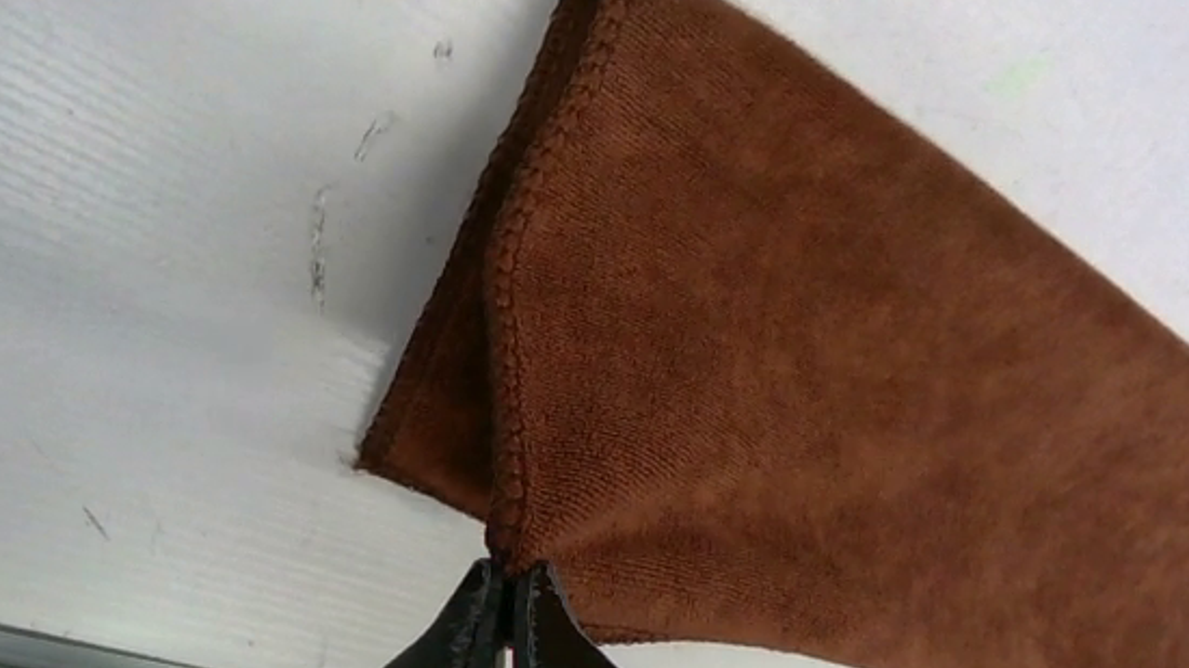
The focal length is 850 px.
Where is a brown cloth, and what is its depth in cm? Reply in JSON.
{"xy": [744, 366], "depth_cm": 22.3}
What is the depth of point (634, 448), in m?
0.207
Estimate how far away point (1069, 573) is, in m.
0.315
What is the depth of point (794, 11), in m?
0.193
